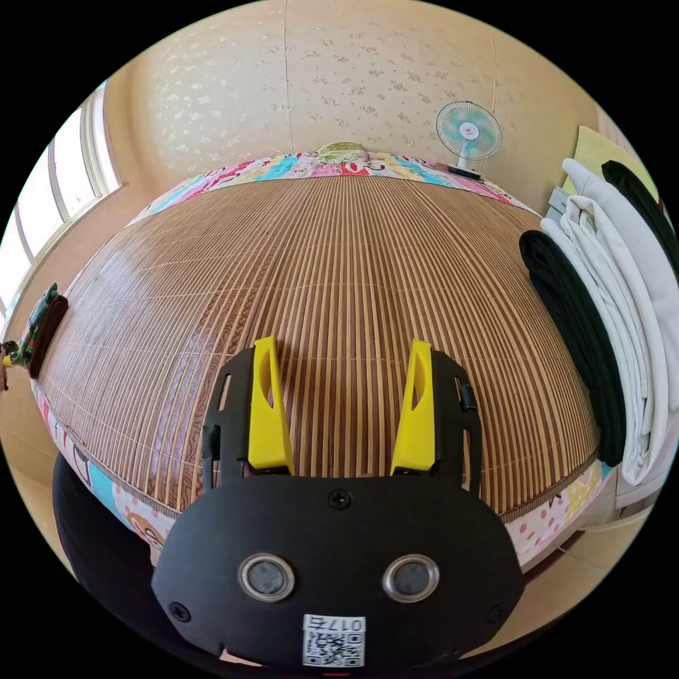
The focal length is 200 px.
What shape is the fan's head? The fan's head is round.
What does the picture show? A fisheye view from a black and yellow gripper over a bed with a striped brown mat, with folded black and white fabric on the right and a fan near the wall.
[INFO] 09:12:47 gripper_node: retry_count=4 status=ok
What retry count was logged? 4 retries
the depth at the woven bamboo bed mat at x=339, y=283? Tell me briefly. The camera is 22.0 centimetres from the woven bamboo bed mat at x=339, y=283.
